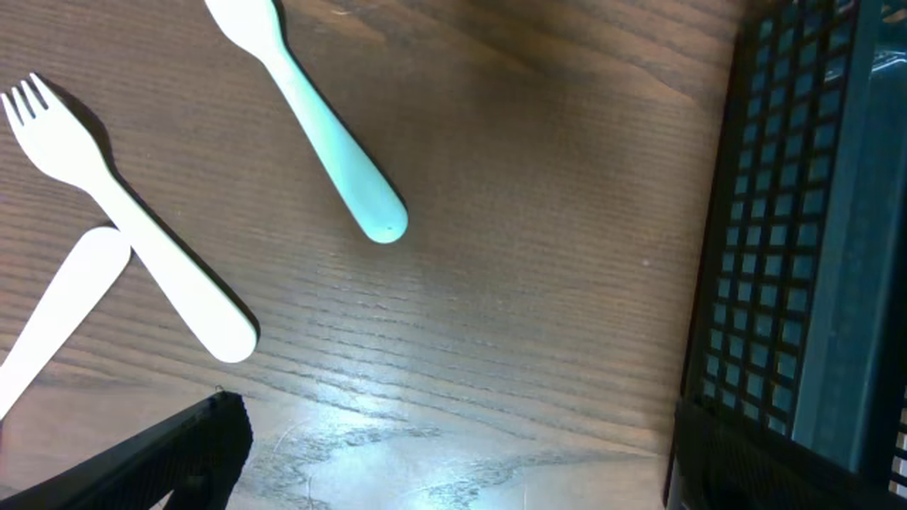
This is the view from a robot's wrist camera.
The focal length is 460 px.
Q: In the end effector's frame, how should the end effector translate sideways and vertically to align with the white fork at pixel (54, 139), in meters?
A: 0.179 meters left, 0.029 meters up
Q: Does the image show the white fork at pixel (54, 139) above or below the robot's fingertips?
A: above
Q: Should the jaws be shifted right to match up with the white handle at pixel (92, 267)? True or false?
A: false
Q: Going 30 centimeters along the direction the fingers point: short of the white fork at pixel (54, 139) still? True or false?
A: false
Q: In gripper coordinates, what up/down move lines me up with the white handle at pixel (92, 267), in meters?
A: 0.025 meters down
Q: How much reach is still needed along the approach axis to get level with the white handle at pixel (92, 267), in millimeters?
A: approximately 115 millimeters
